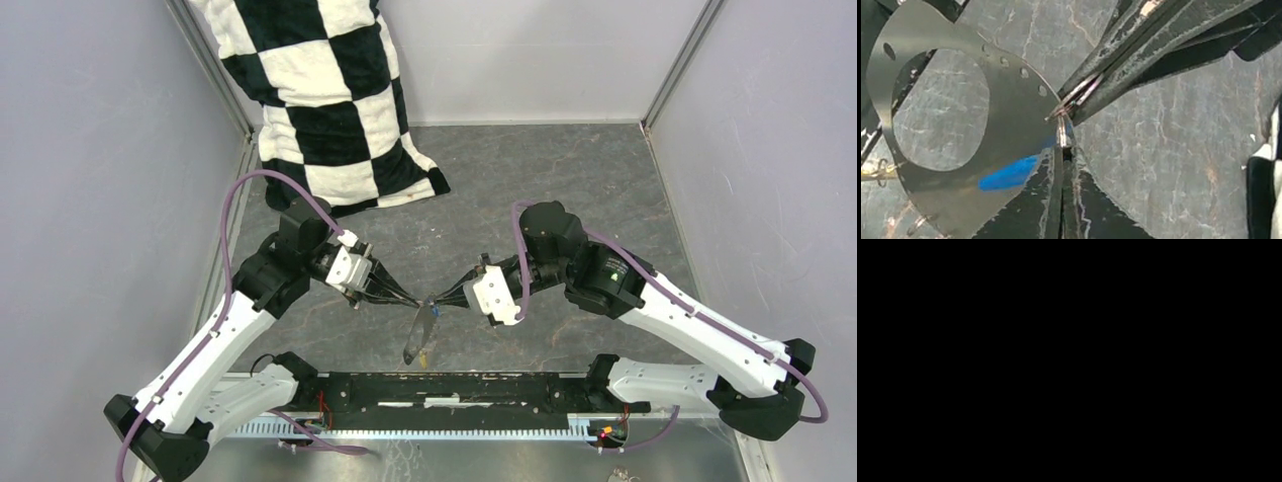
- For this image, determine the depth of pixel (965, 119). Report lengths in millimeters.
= 479
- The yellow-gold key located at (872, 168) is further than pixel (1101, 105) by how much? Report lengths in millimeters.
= 251
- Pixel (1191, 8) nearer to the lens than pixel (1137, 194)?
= Yes
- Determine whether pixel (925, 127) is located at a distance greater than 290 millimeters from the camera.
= Yes
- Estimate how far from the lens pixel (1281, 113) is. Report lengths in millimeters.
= 677
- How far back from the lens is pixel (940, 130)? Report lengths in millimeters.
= 465
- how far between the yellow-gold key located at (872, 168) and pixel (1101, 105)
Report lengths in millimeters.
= 306
